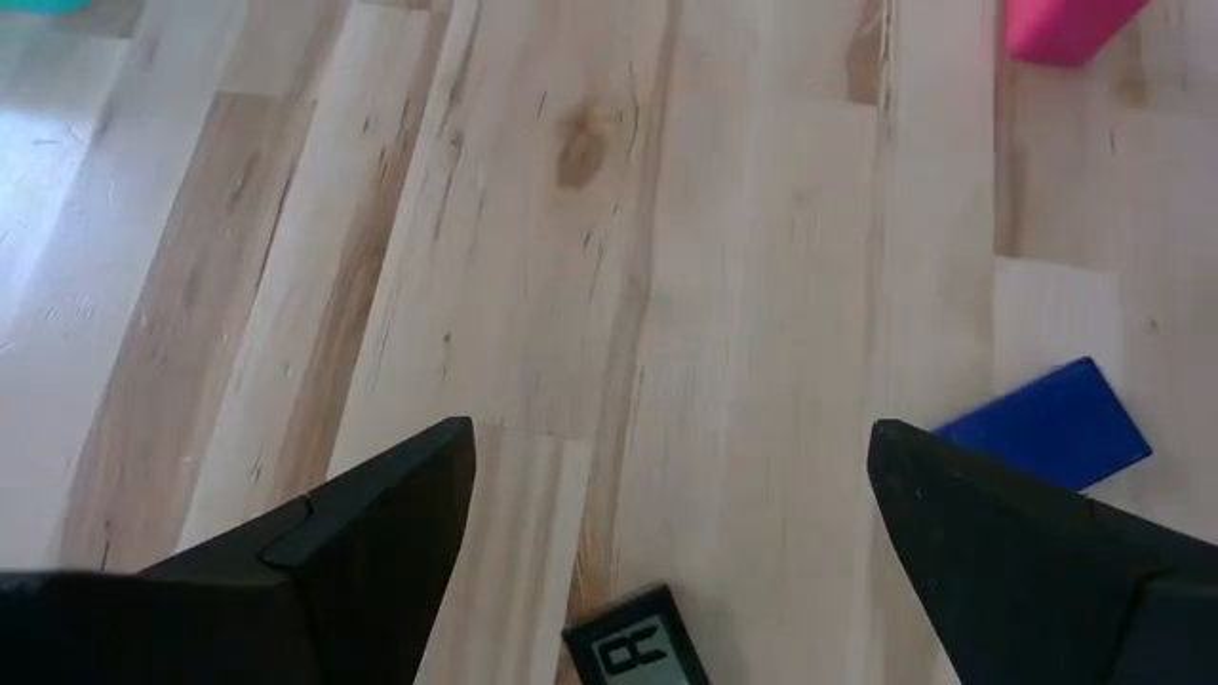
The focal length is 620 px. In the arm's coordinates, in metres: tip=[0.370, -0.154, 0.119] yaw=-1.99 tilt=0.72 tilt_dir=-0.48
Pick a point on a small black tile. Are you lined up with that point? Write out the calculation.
Small black tile: pixel (638, 653)
Where the gripper would land, going straight down: (628, 517)
Error right in the picture ≈ 0.002 m
Error up in the picture ≈ -0.039 m
Picture right, in the arm's axes = (cos(yaw), sin(yaw)) = (cos(-1.99), sin(-1.99)) = (-0.407, -0.913)
Picture up, in the arm's axes = (-sin(yaw), cos(yaw)) = (0.913, -0.407)
Move = error right · picture right + error up · picture up = 0.002 · (-0.407, -0.913) + (-0.039) · (0.913, -0.407) = (-0.036, 0.014) m
Target = tip + move = (0.370, -0.154) + (-0.036, 0.014) = (0.334, -0.140) m
Distance to move = √((-0.036)² + 0.014²) = 0.039 m
Lined up (within 0.02 m)? 0.039 ≥ 0.02, so no
